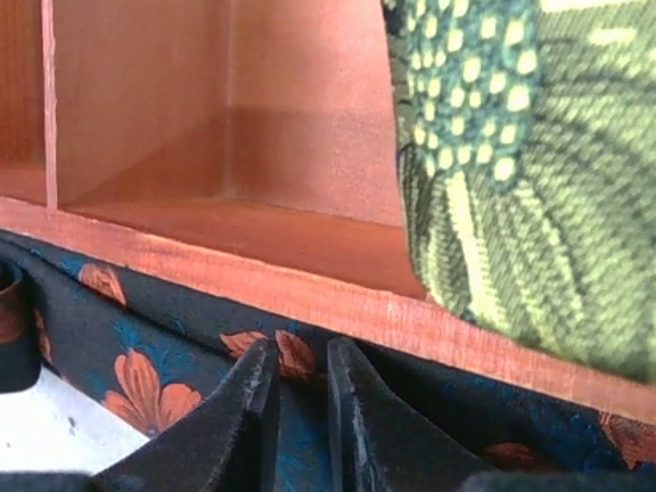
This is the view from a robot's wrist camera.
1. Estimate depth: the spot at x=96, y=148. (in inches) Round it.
5
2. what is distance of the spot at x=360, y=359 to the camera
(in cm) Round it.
13
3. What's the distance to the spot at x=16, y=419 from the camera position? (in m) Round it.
0.25
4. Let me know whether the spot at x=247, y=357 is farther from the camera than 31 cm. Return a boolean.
False
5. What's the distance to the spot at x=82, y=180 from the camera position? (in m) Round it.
0.13
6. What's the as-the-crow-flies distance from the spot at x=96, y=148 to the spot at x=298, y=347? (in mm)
59
